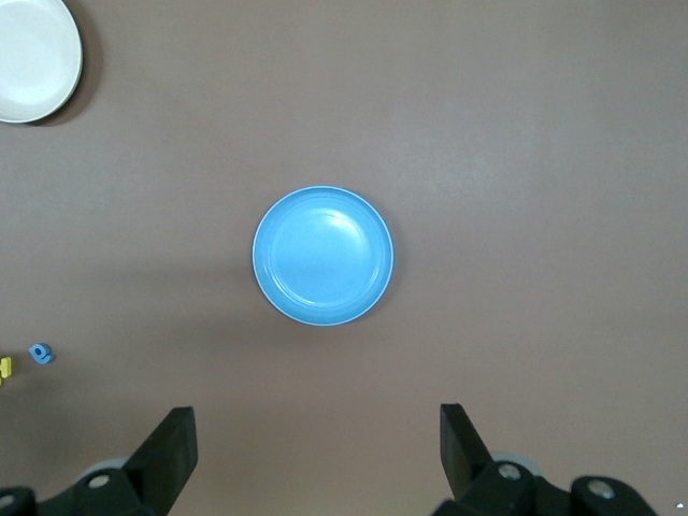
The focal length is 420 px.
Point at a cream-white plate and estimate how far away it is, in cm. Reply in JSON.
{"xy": [39, 32], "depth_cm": 58.2}
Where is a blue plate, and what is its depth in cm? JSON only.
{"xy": [324, 252], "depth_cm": 59.8}
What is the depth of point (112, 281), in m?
0.625
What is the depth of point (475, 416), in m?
0.623
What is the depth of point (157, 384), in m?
0.642
